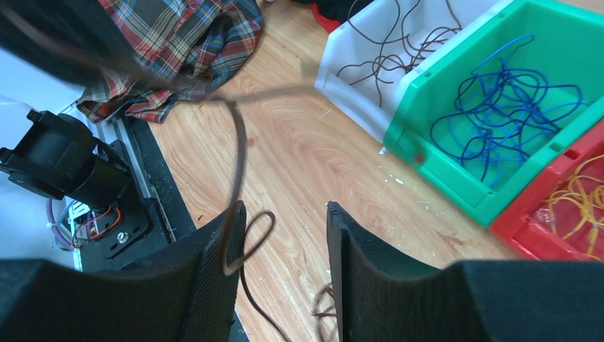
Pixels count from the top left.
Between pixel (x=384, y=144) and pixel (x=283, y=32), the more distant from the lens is pixel (x=283, y=32).
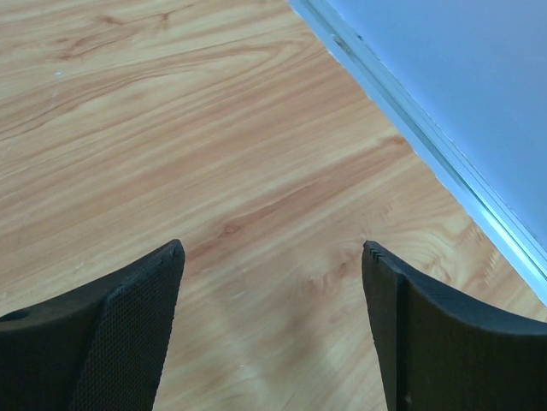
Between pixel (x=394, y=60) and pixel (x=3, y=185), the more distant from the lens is pixel (x=394, y=60).
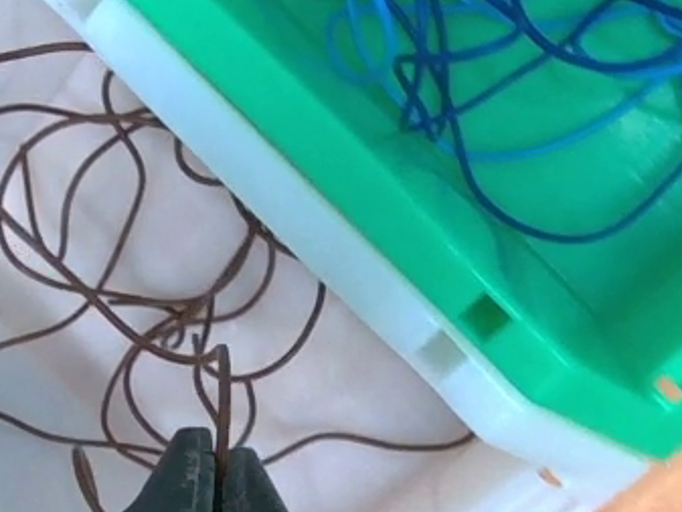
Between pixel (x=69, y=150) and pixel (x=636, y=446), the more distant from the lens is pixel (x=69, y=150).
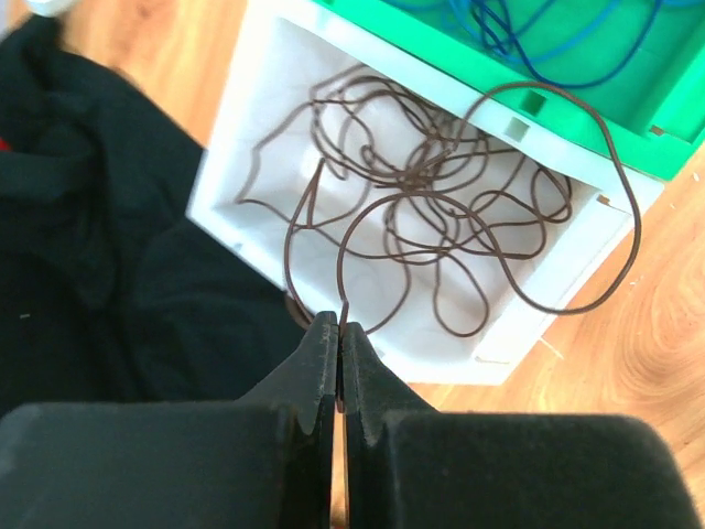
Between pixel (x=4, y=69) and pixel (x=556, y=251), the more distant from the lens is pixel (x=4, y=69).
